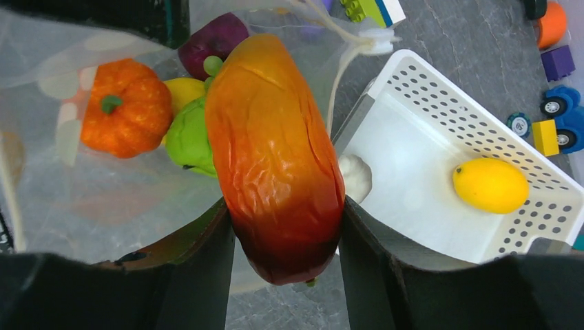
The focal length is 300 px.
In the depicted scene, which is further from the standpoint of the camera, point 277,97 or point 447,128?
point 447,128

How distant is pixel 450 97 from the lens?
317 mm

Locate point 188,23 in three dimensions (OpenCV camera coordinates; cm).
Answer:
(-4.6, -6.4, 13.4)

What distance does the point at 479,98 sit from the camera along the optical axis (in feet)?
1.335

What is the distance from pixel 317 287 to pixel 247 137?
0.298 meters

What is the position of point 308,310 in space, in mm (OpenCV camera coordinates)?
(22, 176, 361)

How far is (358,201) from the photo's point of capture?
0.358m

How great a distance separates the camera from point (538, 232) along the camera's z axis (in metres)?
0.360

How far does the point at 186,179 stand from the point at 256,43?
0.238 metres

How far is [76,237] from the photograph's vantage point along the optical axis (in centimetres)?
31.3

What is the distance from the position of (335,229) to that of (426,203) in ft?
1.024

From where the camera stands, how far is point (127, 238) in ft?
1.057

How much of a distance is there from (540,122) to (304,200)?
462 mm

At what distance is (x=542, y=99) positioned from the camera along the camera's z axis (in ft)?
1.401

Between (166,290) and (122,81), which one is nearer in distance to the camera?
(166,290)

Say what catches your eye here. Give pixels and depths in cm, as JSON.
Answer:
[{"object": "red-orange fruit", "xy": [275, 158], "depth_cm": 11.4}, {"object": "basket", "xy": [427, 89], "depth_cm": 32.8}, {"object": "pumpkin", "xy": [127, 111], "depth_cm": 22.7}, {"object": "lemon", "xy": [490, 183], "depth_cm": 34.4}]

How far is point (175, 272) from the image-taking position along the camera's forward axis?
0.067 metres

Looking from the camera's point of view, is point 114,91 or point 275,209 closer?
point 275,209
